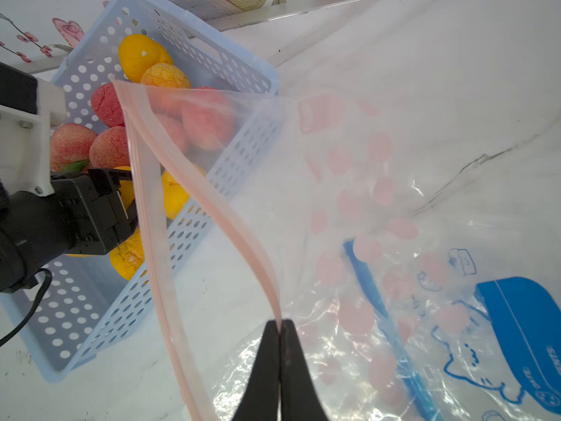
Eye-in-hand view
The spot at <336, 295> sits 247 mm from the camera.
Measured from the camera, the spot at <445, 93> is 261 mm away.
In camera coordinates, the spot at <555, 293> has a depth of 217 mm.
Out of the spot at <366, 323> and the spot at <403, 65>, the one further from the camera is the spot at <403, 65>.
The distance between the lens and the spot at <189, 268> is 291 mm.
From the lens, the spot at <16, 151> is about 169 mm away.
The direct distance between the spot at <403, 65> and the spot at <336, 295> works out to 259 mm.
